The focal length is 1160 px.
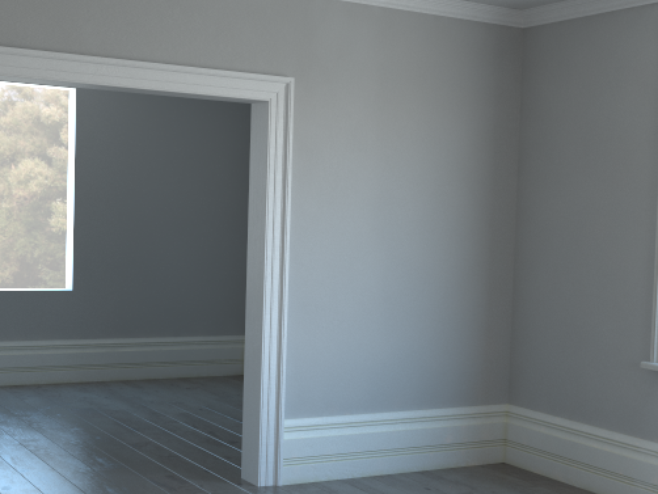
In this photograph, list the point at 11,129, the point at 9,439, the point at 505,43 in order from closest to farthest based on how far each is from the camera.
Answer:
the point at 505,43
the point at 9,439
the point at 11,129

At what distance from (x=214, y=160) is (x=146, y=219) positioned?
2.64 feet

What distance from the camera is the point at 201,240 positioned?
10.4m

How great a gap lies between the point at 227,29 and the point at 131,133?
4118mm

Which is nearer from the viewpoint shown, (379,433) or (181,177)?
(379,433)

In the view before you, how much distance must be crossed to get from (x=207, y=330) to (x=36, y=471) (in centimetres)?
394

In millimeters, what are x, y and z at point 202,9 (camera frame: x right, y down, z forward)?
(-637, -1208, 6079)

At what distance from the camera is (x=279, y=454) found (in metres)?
6.33

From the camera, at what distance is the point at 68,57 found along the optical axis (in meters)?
5.74

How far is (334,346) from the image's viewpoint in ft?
21.3

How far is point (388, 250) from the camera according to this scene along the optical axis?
21.8 feet

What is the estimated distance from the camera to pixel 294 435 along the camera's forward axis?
20.9 ft

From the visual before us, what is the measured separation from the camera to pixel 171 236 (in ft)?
33.8

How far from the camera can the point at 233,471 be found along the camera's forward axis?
6.68 meters

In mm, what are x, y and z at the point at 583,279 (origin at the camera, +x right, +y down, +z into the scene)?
(1435, 183, 6449)

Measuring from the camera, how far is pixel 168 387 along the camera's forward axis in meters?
9.78

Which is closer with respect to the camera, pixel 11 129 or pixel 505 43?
pixel 505 43

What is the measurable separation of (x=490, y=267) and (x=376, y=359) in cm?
94

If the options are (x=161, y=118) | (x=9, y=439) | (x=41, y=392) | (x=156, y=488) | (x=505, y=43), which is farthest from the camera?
(x=161, y=118)

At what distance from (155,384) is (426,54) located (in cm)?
441

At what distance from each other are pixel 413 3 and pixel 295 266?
5.39 feet

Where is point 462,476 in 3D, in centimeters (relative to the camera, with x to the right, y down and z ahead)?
(76, 132, 663)

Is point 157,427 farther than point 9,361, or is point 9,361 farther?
point 9,361
